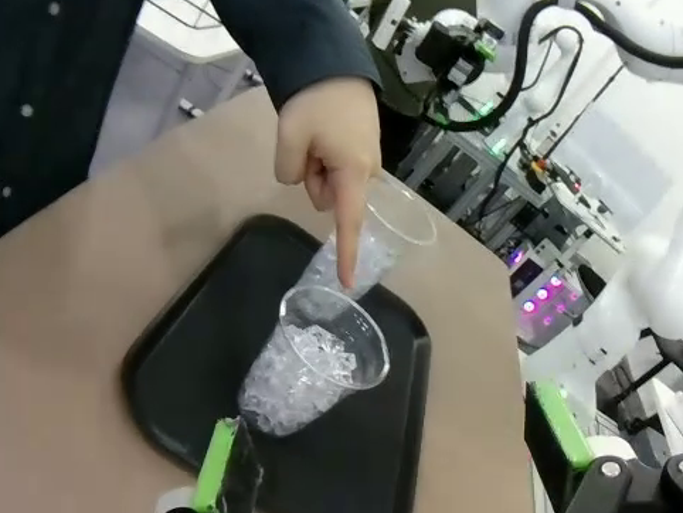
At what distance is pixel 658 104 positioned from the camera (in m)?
3.060

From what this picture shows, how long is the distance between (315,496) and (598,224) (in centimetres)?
237.5

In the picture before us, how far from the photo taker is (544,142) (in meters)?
2.780

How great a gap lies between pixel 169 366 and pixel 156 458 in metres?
0.083

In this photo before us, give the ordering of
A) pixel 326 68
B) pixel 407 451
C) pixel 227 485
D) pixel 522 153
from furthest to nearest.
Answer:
pixel 522 153 → pixel 407 451 → pixel 326 68 → pixel 227 485

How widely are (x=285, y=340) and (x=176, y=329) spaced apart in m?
0.129

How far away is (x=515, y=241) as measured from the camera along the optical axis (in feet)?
8.820

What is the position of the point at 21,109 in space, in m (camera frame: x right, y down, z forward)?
(-0.264, -0.119, 0.354)

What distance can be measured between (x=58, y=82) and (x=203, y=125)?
31.4 cm

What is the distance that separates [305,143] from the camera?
1.221 feet

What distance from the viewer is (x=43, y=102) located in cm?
37.5

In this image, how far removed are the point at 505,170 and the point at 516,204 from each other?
1.123 ft

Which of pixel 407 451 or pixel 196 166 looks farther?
pixel 196 166

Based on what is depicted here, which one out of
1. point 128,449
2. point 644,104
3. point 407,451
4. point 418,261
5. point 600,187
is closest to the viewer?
point 128,449

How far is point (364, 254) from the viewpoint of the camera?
0.470 m

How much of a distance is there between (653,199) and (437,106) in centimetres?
191.3

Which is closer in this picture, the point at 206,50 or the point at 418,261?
the point at 418,261

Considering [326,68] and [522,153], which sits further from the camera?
[522,153]

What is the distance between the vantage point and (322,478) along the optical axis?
394 mm

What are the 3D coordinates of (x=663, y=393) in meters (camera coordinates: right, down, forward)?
(0.843, 0.364, 1.133)

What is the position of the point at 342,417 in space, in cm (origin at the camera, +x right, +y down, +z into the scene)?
(0.0, 14.7, 45.6)

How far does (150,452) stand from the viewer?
329 mm

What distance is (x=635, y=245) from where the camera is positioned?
0.816 m
